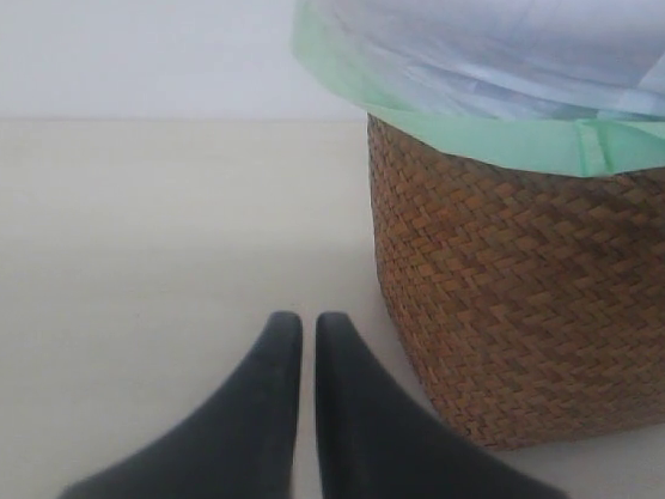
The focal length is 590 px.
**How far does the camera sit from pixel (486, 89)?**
Around 19.8 cm

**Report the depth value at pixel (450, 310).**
Around 28.1 cm

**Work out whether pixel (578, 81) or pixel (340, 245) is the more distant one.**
Pixel (340, 245)

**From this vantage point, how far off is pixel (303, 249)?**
Around 46.1 cm

